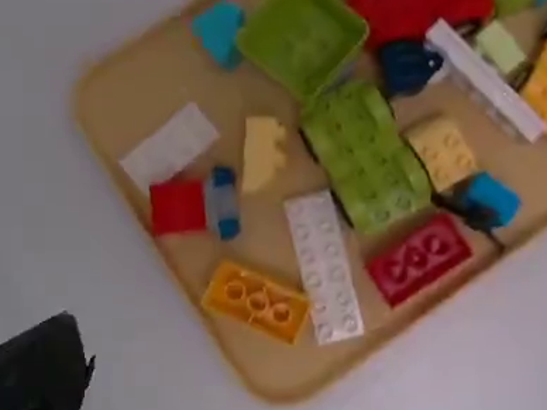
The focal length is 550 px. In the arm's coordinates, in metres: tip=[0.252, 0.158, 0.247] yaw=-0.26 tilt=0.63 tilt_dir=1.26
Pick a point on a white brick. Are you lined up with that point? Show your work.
White brick: at (324, 266)
Spot straight below the gripper: (338, 266)
Gap right in the image ≈ -0.008 m
Gap up in the image ≈ 0.000 m
Image right, in the arm's axes = (cos(yaw), sin(yaw)) = (cos(-0.26), sin(-0.26)) = (0.966, -0.257)
Image up, in the arm's axes = (-sin(yaw), cos(yaw)) = (0.257, 0.966)
Move = gap right × image right + gap up × image up = -0.008 × (0.966, -0.257) + 0.000 × (0.257, 0.966) = (-0.008, 0.002) m
Goal = tip + move = (0.252, 0.158) + (-0.008, 0.002) = (0.244, 0.160) m
Length of the move = √((-0.008)² + 0.002²) = 0.008 m
Lined up (within 0.02 m)? 0.008 < 0.02, so yes
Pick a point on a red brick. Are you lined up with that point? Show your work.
Red brick: at (418, 258)
Spot straight below the gripper: (338, 266)
Gap right in the image ≈ 0.051 m
Gap up in the image ≈ 0.005 m
Image right, in the arm's axes = (cos(yaw), sin(yaw)) = (cos(-0.26), sin(-0.26)) = (0.966, -0.257)
Image up, in the arm's axes = (-sin(yaw), cos(yaw)) = (0.257, 0.966)
Move = gap right × image right + gap up × image up = 0.051 × (0.966, -0.257) + 0.005 × (0.257, 0.966) = (0.051, -0.008) m
Goal = tip + move = (0.252, 0.158) + (0.051, -0.008) = (0.303, 0.150) m
Length of the move = √(0.051² + (-0.008)²) = 0.052 m
Lined up (within 0.02 m)? 0.052 ≥ 0.02, so no
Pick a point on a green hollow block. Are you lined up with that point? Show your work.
Green hollow block: at (303, 35)
Spot straight below the gripper: (338, 266)
Gap right in the image ≈ -0.022 m
Gap up in the image ≈ 0.148 m
Image right, in the arm's axes = (cos(yaw), sin(yaw)) = (cos(-0.26), sin(-0.26)) = (0.966, -0.257)
Image up, in the arm's axes = (-sin(yaw), cos(yaw)) = (0.257, 0.966)
Move = gap right × image right + gap up × image up = -0.022 × (0.966, -0.257) + 0.148 × (0.257, 0.966) = (0.017, 0.149) m
Goal = tip + move = (0.252, 0.158) + (0.017, 0.149) = (0.269, 0.307) m
Length of the move = √(0.017² + 0.149²) = 0.150 m
Lined up (within 0.02 m)? 0.150 ≥ 0.02, so no
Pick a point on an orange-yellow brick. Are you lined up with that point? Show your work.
Orange-yellow brick: at (255, 303)
Spot straight below the gripper: (338, 266)
Gap right in the image ≈ -0.052 m
Gap up in the image ≈ -0.022 m
Image right, in the arm's axes = (cos(yaw), sin(yaw)) = (cos(-0.26), sin(-0.26)) = (0.966, -0.257)
Image up, in the arm's axes = (-sin(yaw), cos(yaw)) = (0.257, 0.966)
Move = gap right × image right + gap up × image up = -0.052 × (0.966, -0.257) + (-0.022) × (0.257, 0.966) = (-0.056, -0.008) m
Goal = tip + move = (0.252, 0.158) + (-0.056, -0.008) = (0.196, 0.150) m
Length of the move = √((-0.056)² + (-0.008)²) = 0.057 m
Lined up (within 0.02 m)? 0.057 ≥ 0.02, so no
